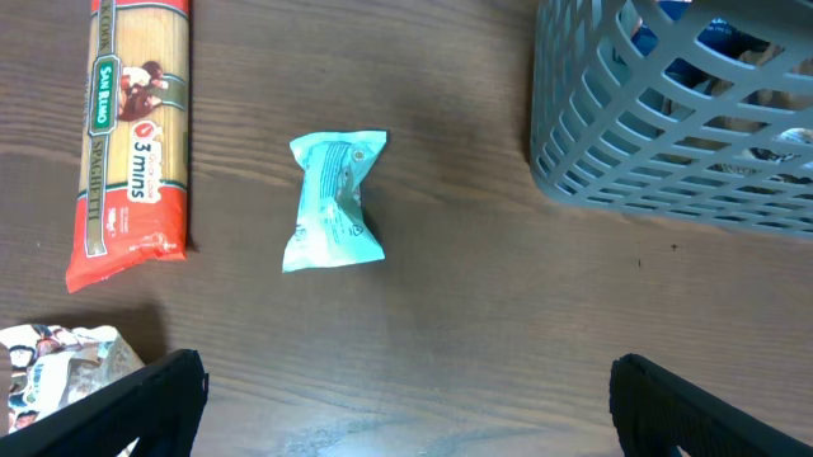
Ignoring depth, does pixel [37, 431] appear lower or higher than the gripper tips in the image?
Lower.
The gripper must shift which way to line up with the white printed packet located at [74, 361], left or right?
Left.
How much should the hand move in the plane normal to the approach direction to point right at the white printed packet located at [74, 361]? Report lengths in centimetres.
23.7 cm left, 13.9 cm down.
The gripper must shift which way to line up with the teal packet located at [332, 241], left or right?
Left.
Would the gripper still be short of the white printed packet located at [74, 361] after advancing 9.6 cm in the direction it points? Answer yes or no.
Yes.
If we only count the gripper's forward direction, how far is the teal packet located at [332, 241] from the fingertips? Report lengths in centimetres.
21.1 cm.
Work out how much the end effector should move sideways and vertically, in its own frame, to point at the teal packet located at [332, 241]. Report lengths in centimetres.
5.9 cm left, 7.7 cm down.
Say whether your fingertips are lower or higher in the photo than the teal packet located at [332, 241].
Lower.
